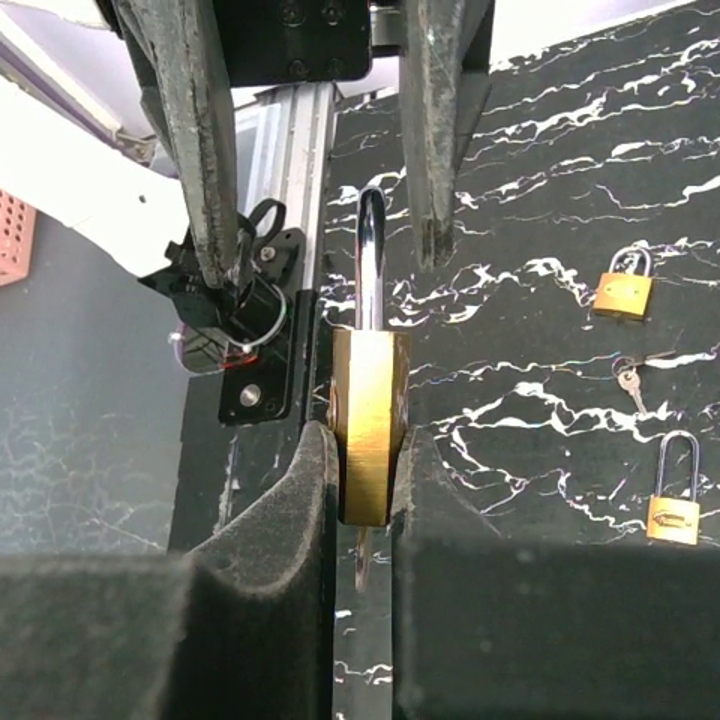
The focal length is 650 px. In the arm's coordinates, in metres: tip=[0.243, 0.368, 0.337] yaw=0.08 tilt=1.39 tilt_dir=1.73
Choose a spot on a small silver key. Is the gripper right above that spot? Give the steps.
Small silver key: pixel (627, 378)
Where the gripper would land: (376, 443)
Error right in the picture ≈ 0.058 m
Error up in the picture ≈ 0.156 m
Picture right, in the arm's axes = (cos(yaw), sin(yaw)) = (cos(0.08), sin(0.08)) = (0.997, 0.080)
Picture up, in the arm's axes = (-sin(yaw), cos(yaw)) = (-0.080, 0.997)
Move = error right * picture right + error up * picture up = 0.058 * (0.997, 0.080) + 0.156 * (-0.080, 0.997) = (0.045, 0.160) m
New position = tip + move = (0.243, 0.368) + (0.045, 0.160) = (0.288, 0.528) m
Distance to move = sqrt(0.045^2 + 0.160^2) = 0.166 m
Lined up (within 0.02 m)? 0.166 >= 0.02, so no
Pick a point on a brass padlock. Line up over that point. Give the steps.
Brass padlock: pixel (371, 351)
Where the gripper would land: (376, 443)
Error right in the picture ≈ 0.010 m
Error up in the picture ≈ 0.009 m
Picture right, in the arm's axes = (cos(yaw), sin(yaw)) = (cos(0.08), sin(0.08)) = (0.997, 0.080)
Picture up, in the arm's axes = (-sin(yaw), cos(yaw)) = (-0.080, 0.997)
Move = error right * picture right + error up * picture up = 0.010 * (0.997, 0.080) + 0.009 * (-0.080, 0.997) = (0.009, 0.010) m
New position = tip + move = (0.243, 0.368) + (0.009, 0.010) = (0.252, 0.378) m
Distance to move = sqrt(0.009^2 + 0.010^2) = 0.013 m
Lined up before the move (within 0.02 m)? 0.013 < 0.02, so yes
